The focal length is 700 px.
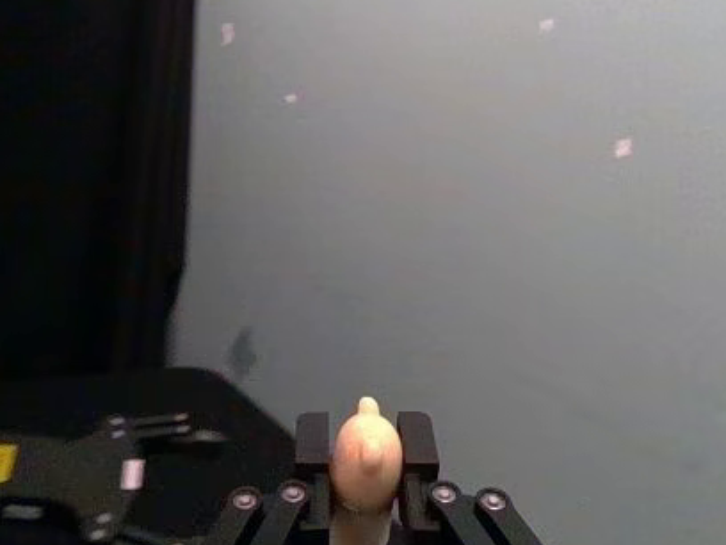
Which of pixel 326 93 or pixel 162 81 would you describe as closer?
pixel 326 93

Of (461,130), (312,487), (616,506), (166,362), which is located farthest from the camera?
(166,362)

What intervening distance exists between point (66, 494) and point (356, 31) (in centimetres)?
50.4

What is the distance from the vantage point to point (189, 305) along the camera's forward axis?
3.393 ft

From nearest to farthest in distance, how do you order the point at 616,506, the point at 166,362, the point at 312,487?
the point at 312,487 → the point at 616,506 → the point at 166,362

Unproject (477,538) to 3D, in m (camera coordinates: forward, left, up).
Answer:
(0.132, -0.021, -0.048)

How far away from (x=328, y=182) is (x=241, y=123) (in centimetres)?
21.6

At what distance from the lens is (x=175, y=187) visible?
101.5 centimetres

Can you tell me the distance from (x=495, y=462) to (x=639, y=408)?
0.455 ft

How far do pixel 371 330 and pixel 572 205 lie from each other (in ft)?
0.842

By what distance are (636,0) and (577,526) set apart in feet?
1.186

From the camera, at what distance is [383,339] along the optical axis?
677 mm

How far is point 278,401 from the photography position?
83.5 centimetres

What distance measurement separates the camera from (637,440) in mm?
473

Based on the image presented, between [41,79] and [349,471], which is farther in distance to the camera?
[41,79]

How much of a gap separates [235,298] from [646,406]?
57.3 centimetres

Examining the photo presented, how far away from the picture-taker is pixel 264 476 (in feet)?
2.312

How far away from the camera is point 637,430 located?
0.472 metres

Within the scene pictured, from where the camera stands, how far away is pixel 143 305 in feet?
3.391

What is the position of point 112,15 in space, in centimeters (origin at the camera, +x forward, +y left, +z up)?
(94.9, 35.5, 36.5)

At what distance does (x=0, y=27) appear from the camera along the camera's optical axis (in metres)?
0.870

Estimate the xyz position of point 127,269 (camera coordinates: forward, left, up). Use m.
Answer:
(1.007, 0.343, 0.004)

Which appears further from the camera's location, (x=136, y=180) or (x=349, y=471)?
(x=136, y=180)
